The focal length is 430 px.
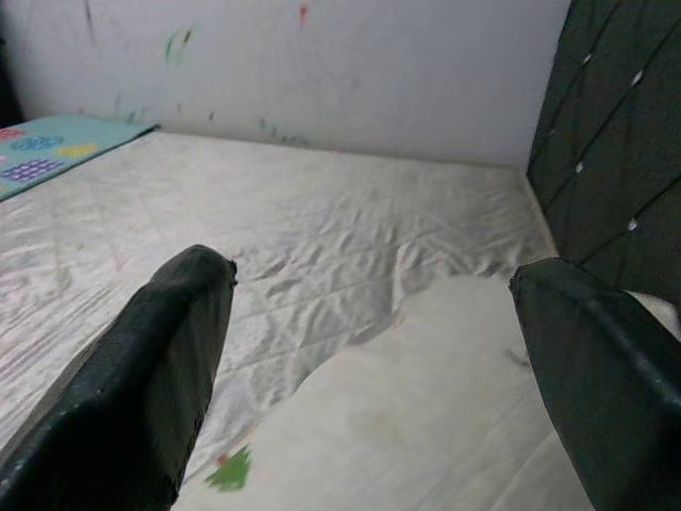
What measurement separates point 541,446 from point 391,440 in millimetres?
112

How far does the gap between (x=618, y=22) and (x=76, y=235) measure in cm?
108.1

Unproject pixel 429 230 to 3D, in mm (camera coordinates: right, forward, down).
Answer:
(192, 937, -42)

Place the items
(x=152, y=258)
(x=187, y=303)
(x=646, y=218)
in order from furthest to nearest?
1. (x=152, y=258)
2. (x=646, y=218)
3. (x=187, y=303)

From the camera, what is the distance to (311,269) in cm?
80.6

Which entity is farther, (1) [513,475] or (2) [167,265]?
(1) [513,475]

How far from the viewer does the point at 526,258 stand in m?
0.854

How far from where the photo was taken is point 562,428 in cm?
8.3

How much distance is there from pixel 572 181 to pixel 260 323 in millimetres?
644

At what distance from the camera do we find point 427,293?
21.54 inches

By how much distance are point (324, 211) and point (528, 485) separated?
0.765 metres

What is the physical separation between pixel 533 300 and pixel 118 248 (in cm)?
89.4

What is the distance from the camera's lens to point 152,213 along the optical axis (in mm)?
975

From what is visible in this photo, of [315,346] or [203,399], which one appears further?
[315,346]

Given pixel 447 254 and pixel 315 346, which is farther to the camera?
pixel 447 254

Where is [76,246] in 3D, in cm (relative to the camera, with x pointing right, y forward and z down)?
(-51.6, 85.2, -0.7)

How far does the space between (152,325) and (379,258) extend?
0.789 m

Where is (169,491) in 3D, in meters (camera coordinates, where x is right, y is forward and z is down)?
(-0.028, 0.071, 0.039)

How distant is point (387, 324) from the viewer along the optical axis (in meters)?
0.489

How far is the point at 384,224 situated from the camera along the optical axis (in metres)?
0.957

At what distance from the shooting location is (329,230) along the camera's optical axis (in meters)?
0.930

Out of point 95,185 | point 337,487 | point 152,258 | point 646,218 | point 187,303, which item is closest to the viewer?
point 187,303

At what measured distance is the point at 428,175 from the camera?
1187 millimetres
